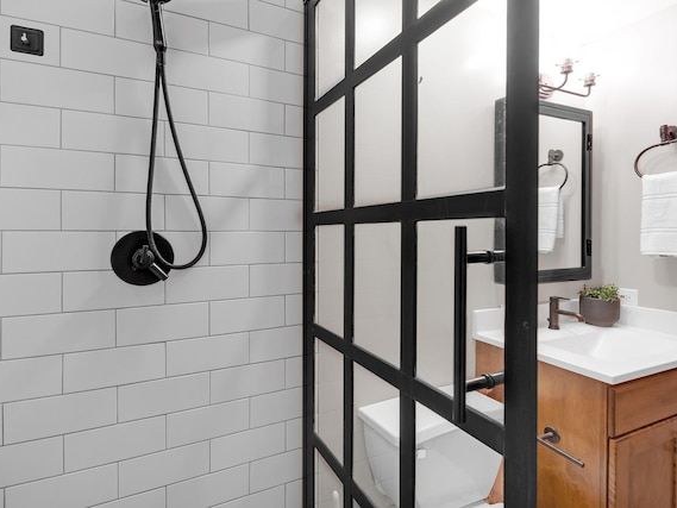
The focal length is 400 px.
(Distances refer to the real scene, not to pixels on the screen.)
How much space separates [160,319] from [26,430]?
0.41 meters

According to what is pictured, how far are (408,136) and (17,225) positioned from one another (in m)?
0.98

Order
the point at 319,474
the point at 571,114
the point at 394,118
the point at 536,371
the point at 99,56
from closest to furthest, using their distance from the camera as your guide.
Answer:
1. the point at 536,371
2. the point at 394,118
3. the point at 99,56
4. the point at 319,474
5. the point at 571,114

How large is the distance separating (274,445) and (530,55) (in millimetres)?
1301

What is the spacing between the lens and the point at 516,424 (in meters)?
0.61

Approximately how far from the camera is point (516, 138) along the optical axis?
1.97 ft

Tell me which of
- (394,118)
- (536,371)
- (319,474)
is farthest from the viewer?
(319,474)

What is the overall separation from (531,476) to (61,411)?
1.12 meters

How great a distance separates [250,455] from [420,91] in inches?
47.0

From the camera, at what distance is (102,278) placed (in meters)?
1.08

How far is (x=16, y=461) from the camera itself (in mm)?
1005

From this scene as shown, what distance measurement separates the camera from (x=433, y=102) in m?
0.78

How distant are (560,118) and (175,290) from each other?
6.33 feet

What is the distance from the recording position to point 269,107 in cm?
129

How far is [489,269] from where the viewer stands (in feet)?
2.19

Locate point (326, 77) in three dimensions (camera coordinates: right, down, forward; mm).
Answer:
(-36, -535, 1208)

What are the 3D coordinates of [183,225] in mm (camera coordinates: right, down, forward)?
(-459, -85, 1176)

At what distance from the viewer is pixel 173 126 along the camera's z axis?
3.36 feet

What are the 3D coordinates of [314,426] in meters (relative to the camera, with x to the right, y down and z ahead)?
(-0.08, 0.57, 1.32)

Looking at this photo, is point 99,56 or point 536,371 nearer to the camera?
point 536,371

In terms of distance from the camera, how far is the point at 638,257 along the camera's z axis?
1920mm

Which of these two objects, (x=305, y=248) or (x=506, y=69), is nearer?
(x=506, y=69)

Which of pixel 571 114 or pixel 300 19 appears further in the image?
pixel 571 114
